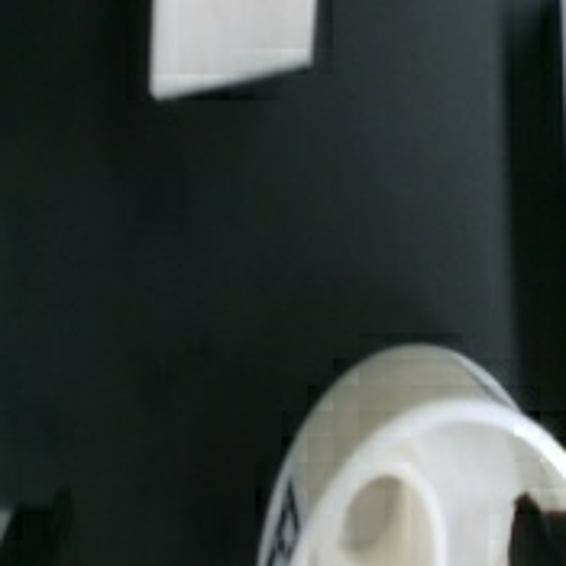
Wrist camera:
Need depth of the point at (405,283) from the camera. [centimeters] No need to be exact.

around 16 centimeters

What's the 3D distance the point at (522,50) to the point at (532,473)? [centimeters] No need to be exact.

around 7 centimeters

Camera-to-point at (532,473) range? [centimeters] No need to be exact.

around 16 centimeters

